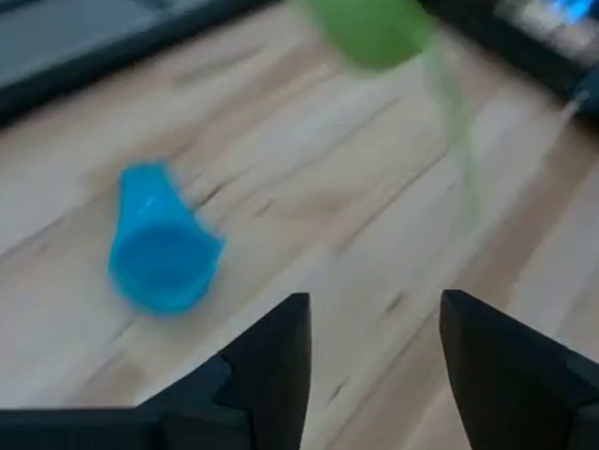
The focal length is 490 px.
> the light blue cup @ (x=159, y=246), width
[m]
Roughly 0.069 metres.
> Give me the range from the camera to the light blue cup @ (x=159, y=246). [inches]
It's 12.2 inches away.
